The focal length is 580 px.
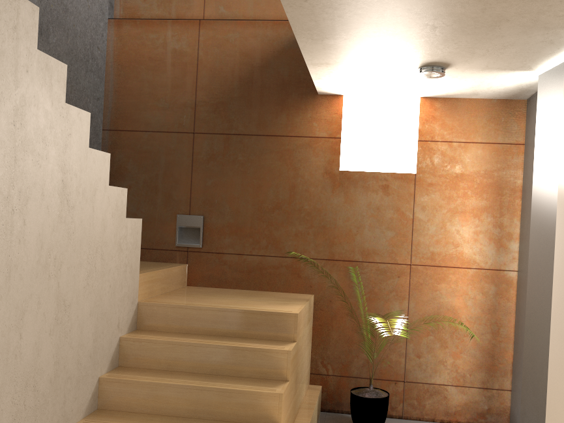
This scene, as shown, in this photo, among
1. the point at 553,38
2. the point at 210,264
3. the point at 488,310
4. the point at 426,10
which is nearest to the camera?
the point at 426,10

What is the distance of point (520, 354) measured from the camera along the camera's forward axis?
4130 mm

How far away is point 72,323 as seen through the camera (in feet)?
9.68

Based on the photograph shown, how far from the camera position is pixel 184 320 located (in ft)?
12.2

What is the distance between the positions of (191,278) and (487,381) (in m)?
2.47

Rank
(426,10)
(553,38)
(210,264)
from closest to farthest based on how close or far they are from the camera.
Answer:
1. (426,10)
2. (553,38)
3. (210,264)

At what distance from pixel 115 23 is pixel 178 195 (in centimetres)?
154

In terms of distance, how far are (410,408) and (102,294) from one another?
8.43 ft

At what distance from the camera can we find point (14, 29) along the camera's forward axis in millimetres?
2395

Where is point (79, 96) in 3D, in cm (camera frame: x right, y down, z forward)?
(-155, -89, 452)

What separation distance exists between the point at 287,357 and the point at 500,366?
1954 mm

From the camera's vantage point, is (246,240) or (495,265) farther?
(246,240)

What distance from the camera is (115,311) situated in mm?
3441

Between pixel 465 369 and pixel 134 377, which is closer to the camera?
pixel 134 377

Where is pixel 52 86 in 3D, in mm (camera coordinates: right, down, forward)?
(-1046, -570, 2687)

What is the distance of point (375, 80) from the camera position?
13.4 ft

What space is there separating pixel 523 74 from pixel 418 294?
1784mm

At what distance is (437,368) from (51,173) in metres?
3.18

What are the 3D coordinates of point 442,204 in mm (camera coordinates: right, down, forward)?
(1247, -51, 4458)

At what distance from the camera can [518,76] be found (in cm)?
376

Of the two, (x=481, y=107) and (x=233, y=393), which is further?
(x=481, y=107)

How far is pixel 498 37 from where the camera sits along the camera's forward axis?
9.97ft

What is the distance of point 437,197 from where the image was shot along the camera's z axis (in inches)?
176
